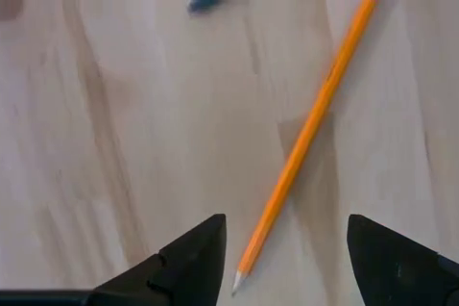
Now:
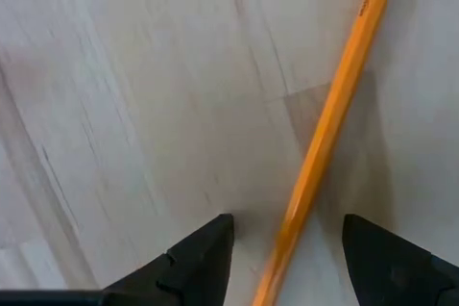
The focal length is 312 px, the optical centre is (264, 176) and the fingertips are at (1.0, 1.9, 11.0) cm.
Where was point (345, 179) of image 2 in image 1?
[309, 179]
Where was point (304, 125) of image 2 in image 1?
[288, 142]
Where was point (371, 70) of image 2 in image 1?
[331, 112]
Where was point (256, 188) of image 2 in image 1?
[253, 177]
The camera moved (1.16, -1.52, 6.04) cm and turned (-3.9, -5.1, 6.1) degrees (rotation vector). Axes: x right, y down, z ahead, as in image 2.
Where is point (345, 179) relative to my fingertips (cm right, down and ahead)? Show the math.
Same point in image 1: (309, 179)
Lens distortion: small
With the camera's turn undone = (309, 179) rotated by (3.9, 5.1, -6.1) degrees = (337, 151)
Disparity in y = 151 - 179 = -28 px
Pixels from centre = 151 - 176 = -25 px
Depth = (focal length * move down - pixels from centre * move ahead) / disparity = (312 * (-1.52) - (-25) * 6.04) / (-28) = (-474.24 - (-151)) / (-28) = -323.24 / (-28) = 11.5 cm
Right of the camera = (x - centre x) * depth / focal length = (345 - 264) * 11.5 / 312 = 3.0 cm
Down from the camera = (y - centre y) * depth / focal length = (179 - 176) * 11.5 / 312 = 0.1 cm
Offset = (right, down, depth) - fingertips = (3.0, 0.1, 11.5) - (1.0, 1.9, 11.0) = (2.0, -1.8, 0.5) cm
Between the fingers? maybe
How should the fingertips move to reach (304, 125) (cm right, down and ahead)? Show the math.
Same point in image 1: (288, 142)
Lens distortion: small
With the camera's turn undone = (288, 142) rotated by (3.9, 5.1, -6.1) degrees = (312, 116)
Disparity in y = 116 - 125 = -9 px, too small to triangulate
Estimated depth: about 10.4 cm
Right of the camera = (x - centre x) * depth / focal length = (304 - 264) * 10.4 / 312 = 1.3 cm
Down from the camera = (y - centre y) * depth / focal length = (125 - 176) * 10.4 / 312 = -1.7 cm
Offset = (right, down, depth) - fingertips = (1.3, -1.7, 10.4) - (1.0, 1.9, 11.0) = (0.3, -3.6, -0.6) cm
Between the fingers? no
